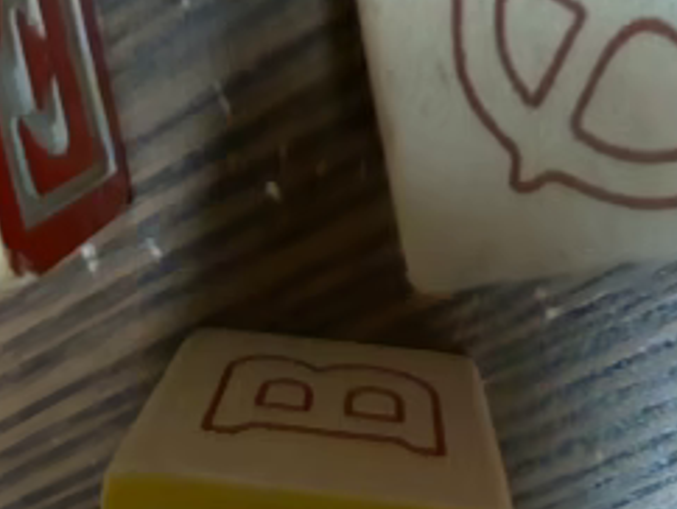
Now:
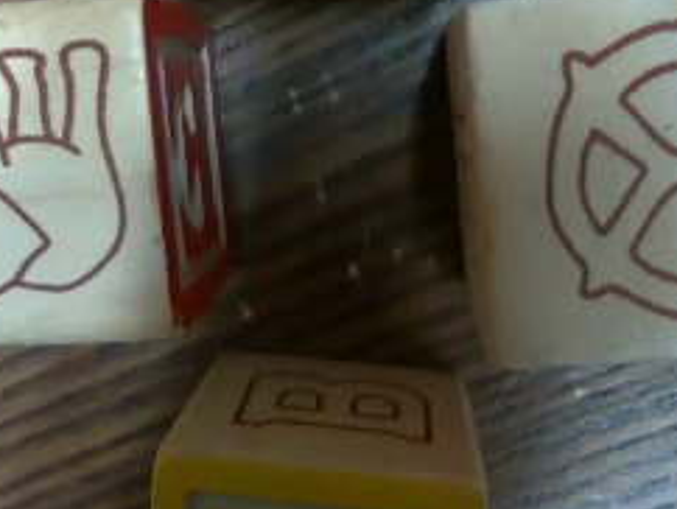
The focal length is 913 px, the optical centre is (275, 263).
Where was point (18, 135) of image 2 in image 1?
out of view
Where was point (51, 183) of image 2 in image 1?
out of view
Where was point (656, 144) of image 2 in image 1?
out of view
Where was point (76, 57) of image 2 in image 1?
out of view
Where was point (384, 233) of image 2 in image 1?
[304, 143]
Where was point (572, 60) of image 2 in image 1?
out of view
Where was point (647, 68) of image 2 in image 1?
out of view
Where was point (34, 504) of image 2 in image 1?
out of view
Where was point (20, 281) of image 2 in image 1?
out of view
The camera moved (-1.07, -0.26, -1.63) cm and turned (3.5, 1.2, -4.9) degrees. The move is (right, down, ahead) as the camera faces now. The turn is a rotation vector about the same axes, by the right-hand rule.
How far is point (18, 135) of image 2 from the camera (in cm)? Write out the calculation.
Match in image 1: out of view, so can't triangulate
Depth by eye ≈ 7.6 cm
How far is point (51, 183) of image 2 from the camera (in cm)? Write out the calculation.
Match in image 1: out of view, so can't triangulate
Depth by eye ≈ 7.7 cm
